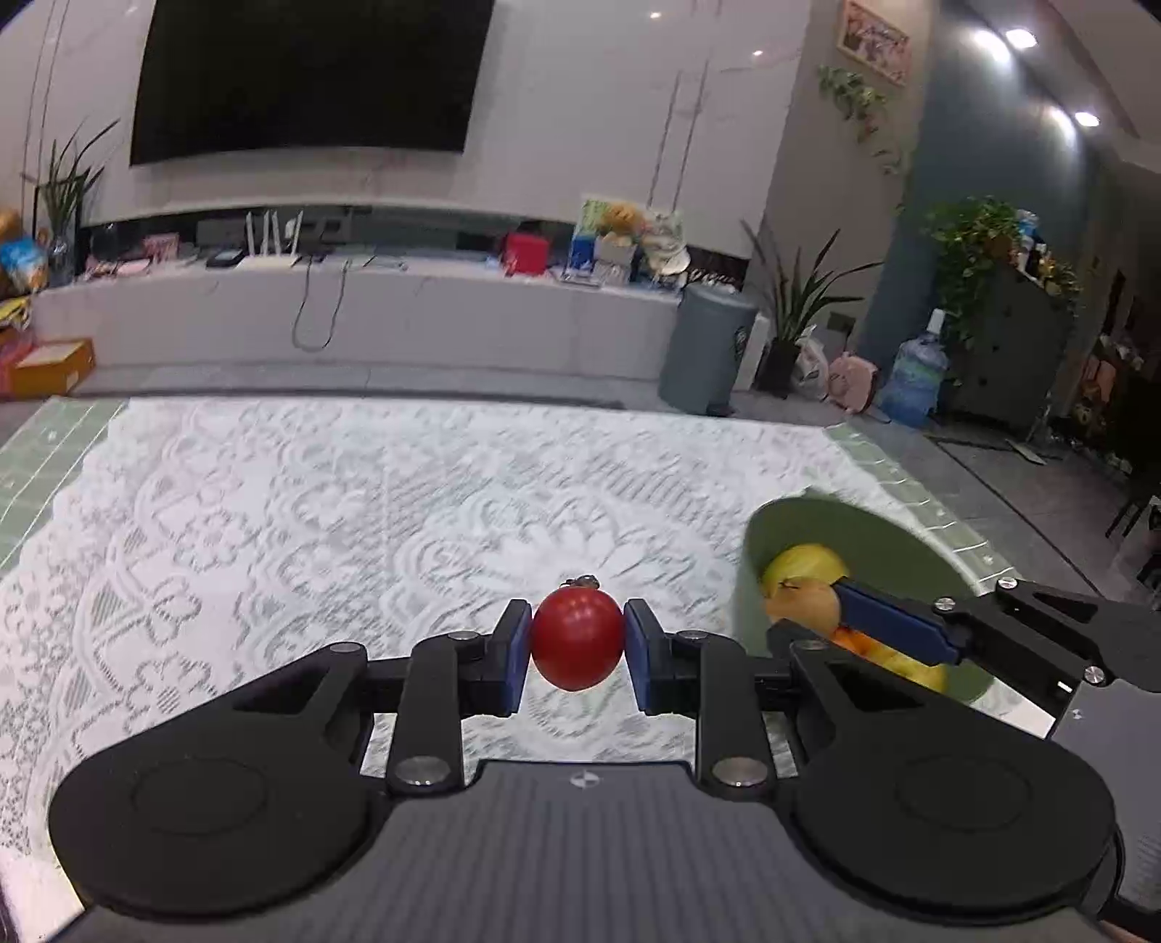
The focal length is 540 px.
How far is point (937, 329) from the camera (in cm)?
211.0
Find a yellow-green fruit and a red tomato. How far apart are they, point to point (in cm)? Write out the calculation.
Yellow-green fruit: at (816, 561), depth: about 34.7 cm
Red tomato: at (578, 623), depth: about 14.1 cm
Gap across the image: about 16.2 cm
Depth gap = 34.7 - 14.1 = 20.6 cm
Distance = sqrt(gap across the image^2 + depth gap^2) = sqrt(16.2^2 + 20.6^2) = 26.2 cm
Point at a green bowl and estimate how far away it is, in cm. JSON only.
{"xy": [880, 555], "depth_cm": 37.8}
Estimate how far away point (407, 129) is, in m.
1.383
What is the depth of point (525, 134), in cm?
155.8
